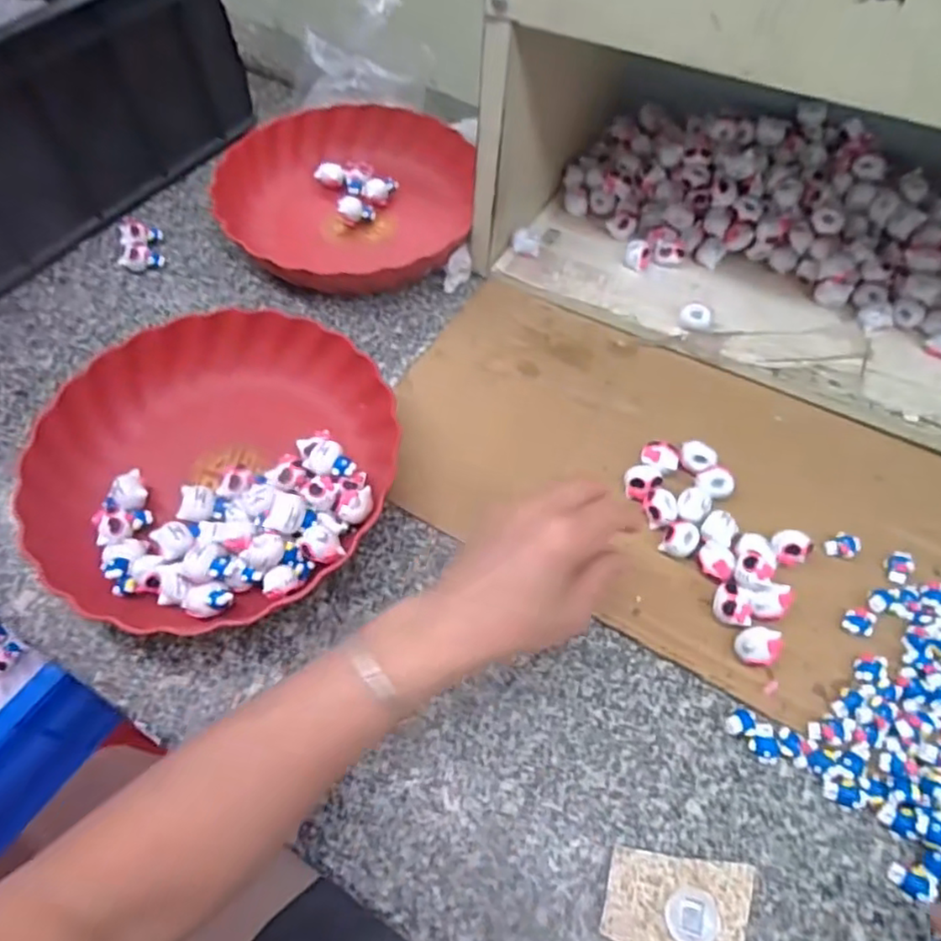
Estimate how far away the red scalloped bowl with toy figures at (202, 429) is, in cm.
45.3
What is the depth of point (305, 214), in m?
0.582
